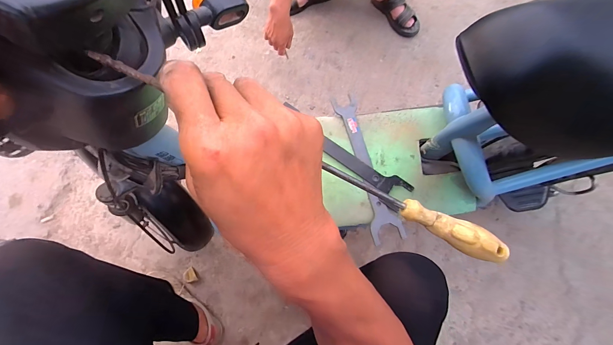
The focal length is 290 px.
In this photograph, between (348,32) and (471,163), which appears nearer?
(471,163)

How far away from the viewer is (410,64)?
114.0 cm

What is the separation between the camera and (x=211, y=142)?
0.466 feet

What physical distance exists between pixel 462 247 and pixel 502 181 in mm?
419

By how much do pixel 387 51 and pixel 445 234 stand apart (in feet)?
3.56

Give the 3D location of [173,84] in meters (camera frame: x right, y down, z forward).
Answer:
(-0.071, -0.047, 0.151)

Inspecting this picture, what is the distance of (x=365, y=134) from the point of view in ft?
2.13

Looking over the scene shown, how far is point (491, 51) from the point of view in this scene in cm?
30.0

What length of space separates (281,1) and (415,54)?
1.921 feet

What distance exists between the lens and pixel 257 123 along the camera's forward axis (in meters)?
0.15

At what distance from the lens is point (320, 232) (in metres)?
0.19

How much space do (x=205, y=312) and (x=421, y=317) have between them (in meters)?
0.57

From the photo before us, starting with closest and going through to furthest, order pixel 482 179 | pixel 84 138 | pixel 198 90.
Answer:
1. pixel 198 90
2. pixel 84 138
3. pixel 482 179

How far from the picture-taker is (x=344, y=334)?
230 mm

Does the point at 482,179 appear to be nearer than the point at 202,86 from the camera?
No

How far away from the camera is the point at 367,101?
3.503 ft

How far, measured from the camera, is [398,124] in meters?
0.65

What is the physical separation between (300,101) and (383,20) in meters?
0.52

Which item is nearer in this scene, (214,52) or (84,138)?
(84,138)

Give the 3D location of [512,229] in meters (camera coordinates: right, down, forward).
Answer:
(0.654, 0.181, 0.915)

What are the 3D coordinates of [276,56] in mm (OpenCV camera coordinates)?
(-121, -468, 1156)

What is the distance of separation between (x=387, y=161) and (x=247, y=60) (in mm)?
782

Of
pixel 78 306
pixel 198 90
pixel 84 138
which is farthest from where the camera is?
pixel 78 306
